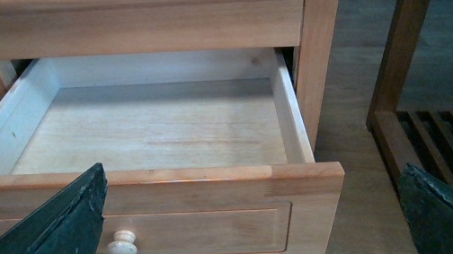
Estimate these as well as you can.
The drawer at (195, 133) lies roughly 37.1 centimetres from the fingertips.
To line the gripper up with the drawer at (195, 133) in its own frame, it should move 3.7 centimetres to the left and 21.1 centimetres down.
